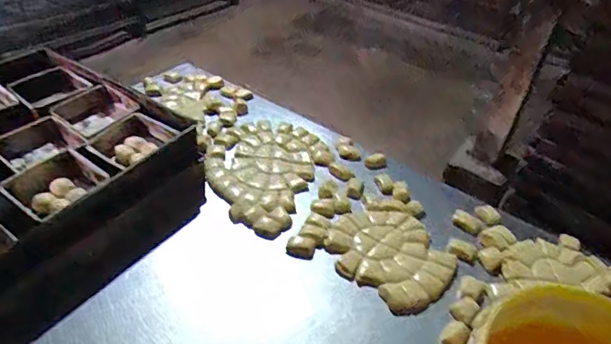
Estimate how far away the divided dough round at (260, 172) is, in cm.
87.9
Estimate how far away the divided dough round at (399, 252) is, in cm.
73.7
